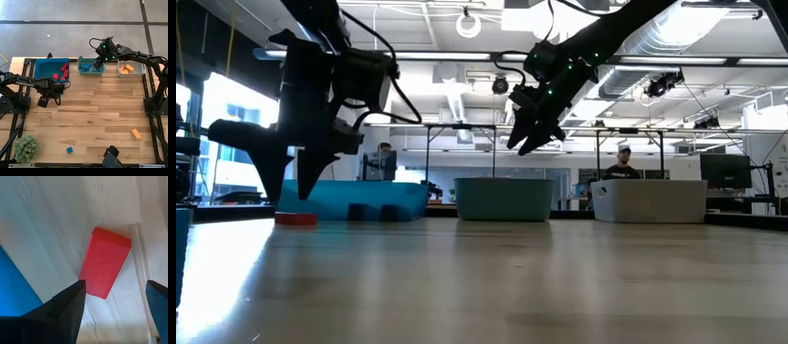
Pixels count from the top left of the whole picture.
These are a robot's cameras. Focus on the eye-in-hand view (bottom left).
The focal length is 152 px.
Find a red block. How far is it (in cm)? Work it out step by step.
Position in the image: (105, 262)
Opposite edges: (84, 257), (120, 269)
Size in the image = √((120 - 84)² + (269 - 257)²) = 38 px
Physical size ≈ 3.0 cm
Depth = focal length × physical size / size in the image = 152 × 3.0 / 38 = 12.0 cm
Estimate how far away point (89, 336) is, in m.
0.212
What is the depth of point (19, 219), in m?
0.125
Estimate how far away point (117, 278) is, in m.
0.146
